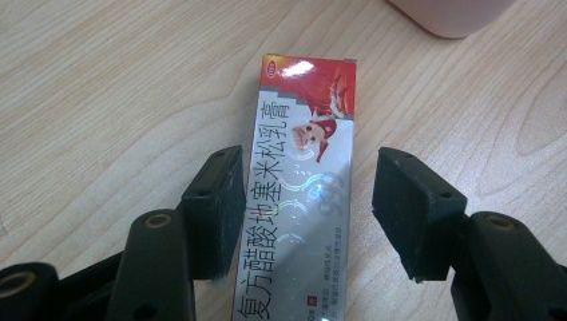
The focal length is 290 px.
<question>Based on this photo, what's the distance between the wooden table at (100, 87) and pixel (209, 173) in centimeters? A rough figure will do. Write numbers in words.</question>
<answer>Ten centimetres</answer>
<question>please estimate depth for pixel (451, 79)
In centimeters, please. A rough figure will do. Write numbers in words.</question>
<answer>Fourteen centimetres</answer>
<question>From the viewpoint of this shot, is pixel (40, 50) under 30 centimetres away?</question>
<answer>Yes</answer>
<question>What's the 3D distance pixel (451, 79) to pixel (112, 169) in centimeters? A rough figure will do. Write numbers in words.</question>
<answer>Seventeen centimetres</answer>
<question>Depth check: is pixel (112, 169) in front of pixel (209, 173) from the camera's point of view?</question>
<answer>No</answer>
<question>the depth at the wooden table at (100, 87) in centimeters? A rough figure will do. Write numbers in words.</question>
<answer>Fifteen centimetres</answer>
